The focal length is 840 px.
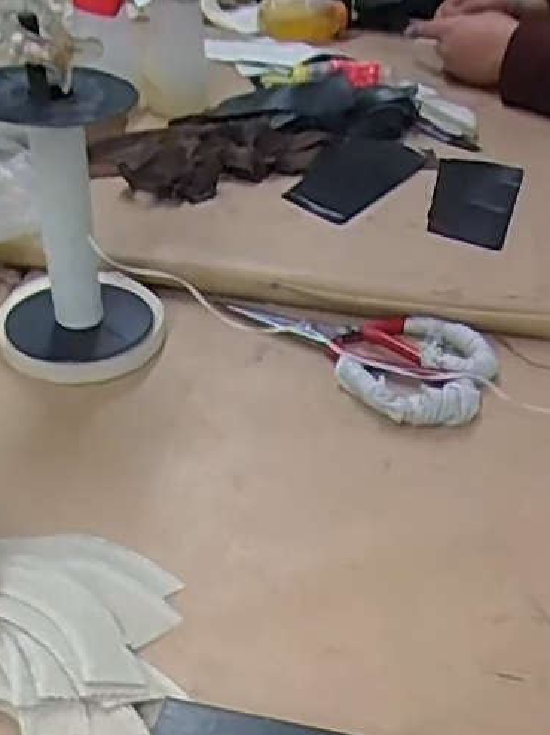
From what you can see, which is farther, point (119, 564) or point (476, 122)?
point (476, 122)

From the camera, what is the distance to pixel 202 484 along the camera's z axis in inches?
20.15

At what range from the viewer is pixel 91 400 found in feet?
1.837

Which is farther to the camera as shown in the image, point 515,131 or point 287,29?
point 287,29

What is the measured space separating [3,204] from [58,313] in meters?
0.123

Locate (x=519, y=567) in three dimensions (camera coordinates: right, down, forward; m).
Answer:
(0.137, 0.112, 0.455)

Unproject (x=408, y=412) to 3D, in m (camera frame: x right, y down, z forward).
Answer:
(0.087, 0.030, 0.544)

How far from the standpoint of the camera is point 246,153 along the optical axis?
2.493ft

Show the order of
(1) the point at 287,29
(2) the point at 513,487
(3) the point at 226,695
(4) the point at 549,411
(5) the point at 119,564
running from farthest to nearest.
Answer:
(1) the point at 287,29 → (4) the point at 549,411 → (2) the point at 513,487 → (5) the point at 119,564 → (3) the point at 226,695

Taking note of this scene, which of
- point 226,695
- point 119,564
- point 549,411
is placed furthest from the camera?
point 549,411

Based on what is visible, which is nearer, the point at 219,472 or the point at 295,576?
the point at 295,576

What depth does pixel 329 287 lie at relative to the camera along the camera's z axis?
64.6 cm

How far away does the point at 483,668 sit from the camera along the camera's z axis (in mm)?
404

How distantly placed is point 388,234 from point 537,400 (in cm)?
20.0

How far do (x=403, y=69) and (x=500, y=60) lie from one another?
146 mm

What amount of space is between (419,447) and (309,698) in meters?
0.198

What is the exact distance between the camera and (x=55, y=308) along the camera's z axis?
1.935 ft

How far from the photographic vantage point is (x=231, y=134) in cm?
79.0

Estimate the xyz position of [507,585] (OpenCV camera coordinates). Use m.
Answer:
(0.127, 0.119, 0.445)

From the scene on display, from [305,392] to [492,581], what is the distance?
0.197m

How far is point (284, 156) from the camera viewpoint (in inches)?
30.66

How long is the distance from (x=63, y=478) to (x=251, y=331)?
7.49 inches

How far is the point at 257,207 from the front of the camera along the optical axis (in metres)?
0.717
